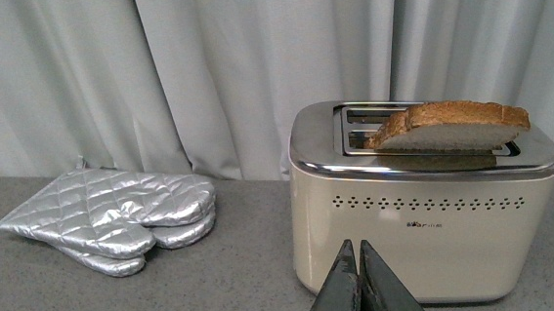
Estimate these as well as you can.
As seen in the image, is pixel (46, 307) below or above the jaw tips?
below
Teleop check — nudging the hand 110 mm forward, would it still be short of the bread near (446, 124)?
yes
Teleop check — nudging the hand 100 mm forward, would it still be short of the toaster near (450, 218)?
yes
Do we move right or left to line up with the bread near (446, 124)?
right
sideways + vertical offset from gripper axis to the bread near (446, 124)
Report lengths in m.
right 0.081; down 0.039
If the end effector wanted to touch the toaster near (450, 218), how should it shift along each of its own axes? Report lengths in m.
right 0.115; down 0.149; forward 0.201
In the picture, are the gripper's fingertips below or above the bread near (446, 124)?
below
